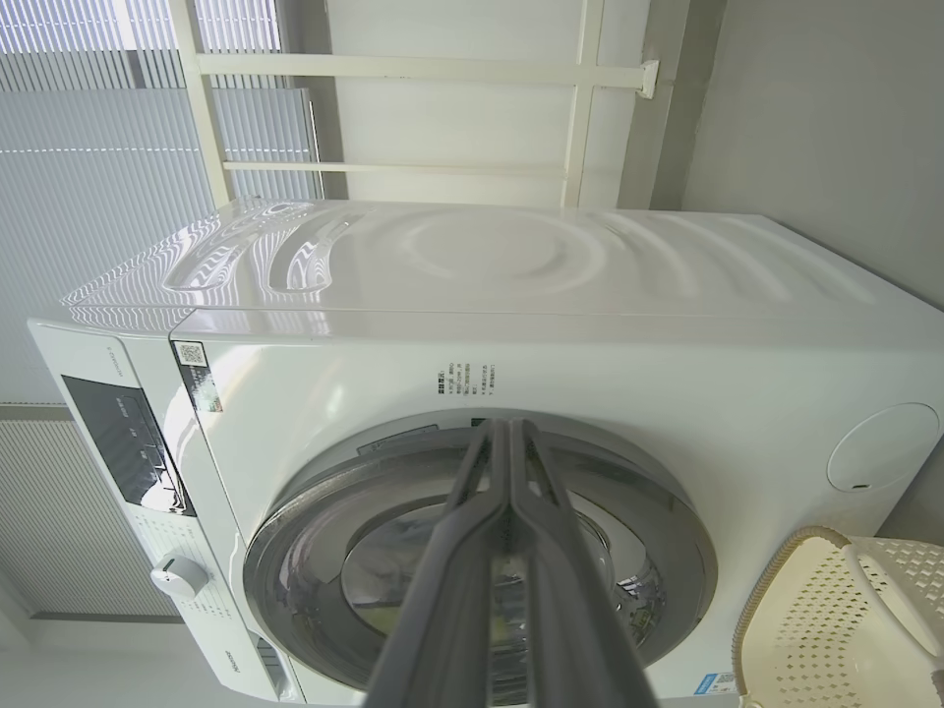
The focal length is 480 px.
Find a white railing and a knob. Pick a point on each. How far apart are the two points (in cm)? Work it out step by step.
White railing: at (579, 75), depth ~ 94.1 cm
Knob: at (177, 576), depth ~ 49.7 cm
Gap across the image ~ 92.6 cm
Depth gap = 94.1 - 49.7 = 44.4 cm
Straight-line distance = sqrt(gap across the image**2 + depth gap**2) = sqrt(92.6**2 + 44.4**2) = 102.7 cm
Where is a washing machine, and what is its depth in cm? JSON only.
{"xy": [286, 360], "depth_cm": 36.6}
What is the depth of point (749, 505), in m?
0.46
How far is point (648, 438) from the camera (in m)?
0.41
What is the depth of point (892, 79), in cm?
49.0
